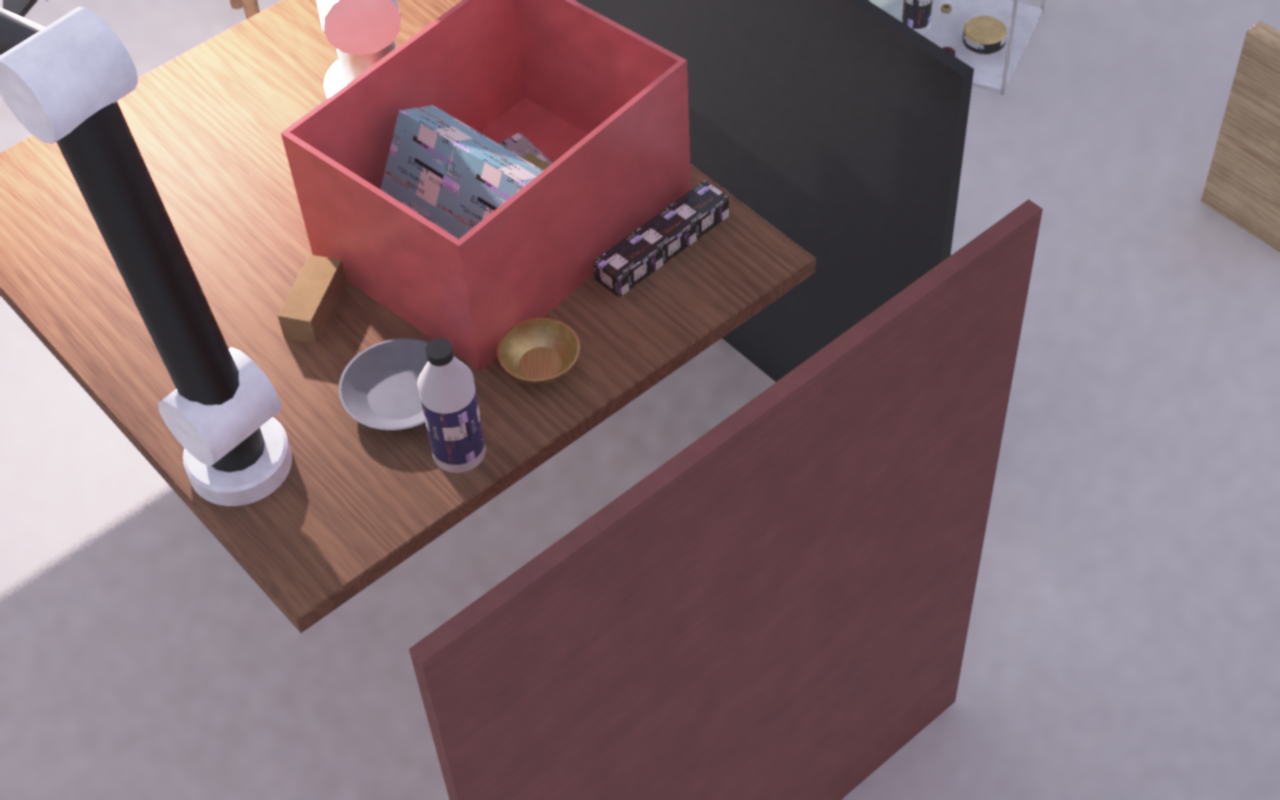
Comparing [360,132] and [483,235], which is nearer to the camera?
[483,235]

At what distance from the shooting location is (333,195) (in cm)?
222.5

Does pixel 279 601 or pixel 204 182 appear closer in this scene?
pixel 279 601

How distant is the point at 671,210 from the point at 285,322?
50.6cm

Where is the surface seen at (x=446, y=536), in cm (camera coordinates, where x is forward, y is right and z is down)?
(299.0, -31.3, 22.1)

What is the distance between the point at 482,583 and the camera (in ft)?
9.614

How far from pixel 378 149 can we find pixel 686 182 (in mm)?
400

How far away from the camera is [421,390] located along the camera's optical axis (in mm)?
2066

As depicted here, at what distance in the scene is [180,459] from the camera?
2.189 meters

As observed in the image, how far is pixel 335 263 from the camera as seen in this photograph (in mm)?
2319

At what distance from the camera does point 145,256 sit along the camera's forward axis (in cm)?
189.5

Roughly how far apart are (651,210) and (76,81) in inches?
33.25

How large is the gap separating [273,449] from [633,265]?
500 mm

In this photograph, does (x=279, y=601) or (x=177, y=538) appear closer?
(x=279, y=601)

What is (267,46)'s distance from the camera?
2.655m

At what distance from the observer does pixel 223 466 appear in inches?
83.55

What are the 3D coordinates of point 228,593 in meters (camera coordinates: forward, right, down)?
(2.940, -0.654, 0.308)
